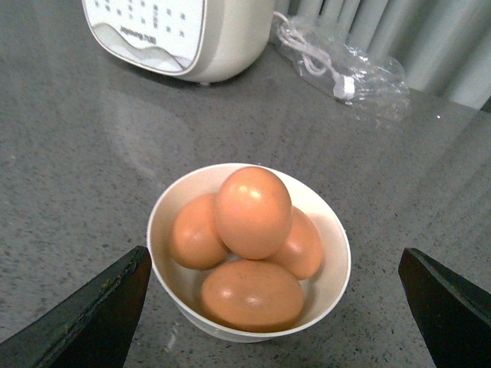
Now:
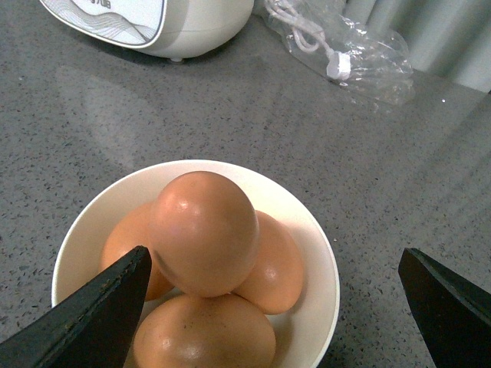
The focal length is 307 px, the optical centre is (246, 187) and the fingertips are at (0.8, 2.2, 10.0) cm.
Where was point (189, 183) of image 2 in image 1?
[246, 175]
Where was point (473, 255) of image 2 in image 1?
[462, 245]
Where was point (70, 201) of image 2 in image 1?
[133, 197]
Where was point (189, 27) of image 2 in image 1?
[219, 57]
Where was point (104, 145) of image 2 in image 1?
[154, 154]
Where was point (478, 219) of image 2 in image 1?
[467, 217]
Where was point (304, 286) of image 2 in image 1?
[322, 259]
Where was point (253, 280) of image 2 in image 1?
[286, 253]
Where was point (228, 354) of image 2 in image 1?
[272, 297]
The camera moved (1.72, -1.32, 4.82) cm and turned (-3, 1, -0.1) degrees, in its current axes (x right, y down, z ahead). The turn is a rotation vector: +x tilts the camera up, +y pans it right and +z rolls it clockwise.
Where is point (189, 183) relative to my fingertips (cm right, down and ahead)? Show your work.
In image 1: (246, 175)
Lens distortion: small
Corrected for the turn = (246, 175) rotated by (3, -1, 0.1) degrees = (241, 159)
Parallax in x = 241 - 189 = 52 px
Pixels from centre = 241 - 246 = -5 px
Depth = (focal length × move right - pixels from centre × move ahead) / parallax = (307 × 1.72 - (-5) × 4.82) / 52 = (528.04 - (-24.1)) / 52 = 552.14 / 52 = 10.6 cm
Right of the camera = (x - centre x) × depth / focal length = (189 - 246) × 10.6 / 307 = -2.0 cm
Down from the camera = (y - centre y) × depth / focal length = (183 - 187) × 10.6 / 307 = -0.1 cm
Offset = (right, down, depth) - fingertips = (-2.0, -0.1, 10.6) - (0.8, 2.2, 10.0) = (-2.8, -2.3, 0.6) cm
Between the fingers? no
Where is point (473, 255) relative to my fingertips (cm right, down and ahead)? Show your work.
In image 1: (462, 245)
Lens distortion: small
Corrected for the turn = (462, 245) rotated by (3, -1, 0.1) degrees = (452, 228)
Parallax in y = 228 - 255 = -27 px
Pixels from centre = 228 - 187 = 41 px
Depth = (focal length × move down - pixels from centre × move ahead) / parallax = (307 × (-1.32) - 41 × 4.82) / (-27) = (-405.24 - 197.62) / (-27) = -602.86 / (-27) = 22.3 cm
Right of the camera ≈ 16.8 cm
Down from the camera ≈ 5.0 cm
Offset = (right, down, depth) - fingertips = (16.8, 5.0, 22.3) - (0.8, 2.2, 10.0) = (16.0, 2.8, 12.3) cm
Between the fingers? no
